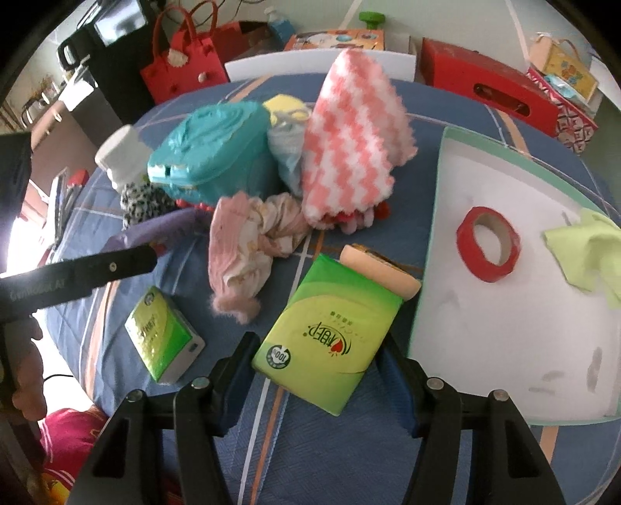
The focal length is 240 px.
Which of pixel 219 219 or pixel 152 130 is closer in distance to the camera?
pixel 219 219

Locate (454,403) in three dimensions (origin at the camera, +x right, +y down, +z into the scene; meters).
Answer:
(0.047, 0.043, 0.061)

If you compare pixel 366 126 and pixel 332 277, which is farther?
pixel 366 126

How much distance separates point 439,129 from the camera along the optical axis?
0.698ft

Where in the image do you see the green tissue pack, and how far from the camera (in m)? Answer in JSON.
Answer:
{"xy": [330, 334], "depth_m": 0.100}

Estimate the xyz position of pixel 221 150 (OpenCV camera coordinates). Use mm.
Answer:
(-53, -70, 115)

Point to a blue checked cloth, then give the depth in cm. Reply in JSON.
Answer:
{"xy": [349, 458], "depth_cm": 11.3}

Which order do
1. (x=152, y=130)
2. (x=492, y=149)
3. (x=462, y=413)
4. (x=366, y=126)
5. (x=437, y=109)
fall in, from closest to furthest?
(x=462, y=413), (x=366, y=126), (x=492, y=149), (x=437, y=109), (x=152, y=130)

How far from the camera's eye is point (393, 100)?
12.8cm

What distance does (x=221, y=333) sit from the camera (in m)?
0.15

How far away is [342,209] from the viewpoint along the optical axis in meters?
0.14

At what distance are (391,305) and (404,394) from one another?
4.2 centimetres

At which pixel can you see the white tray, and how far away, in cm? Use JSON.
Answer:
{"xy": [505, 311], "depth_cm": 13.1}

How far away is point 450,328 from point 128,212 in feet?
0.89

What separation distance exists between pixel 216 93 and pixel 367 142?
0.39m

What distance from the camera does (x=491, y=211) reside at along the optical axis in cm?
14.4

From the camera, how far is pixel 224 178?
124 millimetres

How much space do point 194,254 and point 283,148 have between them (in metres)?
0.12

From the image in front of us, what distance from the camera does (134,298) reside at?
0.582 ft

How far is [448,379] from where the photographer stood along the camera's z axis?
12.3 centimetres
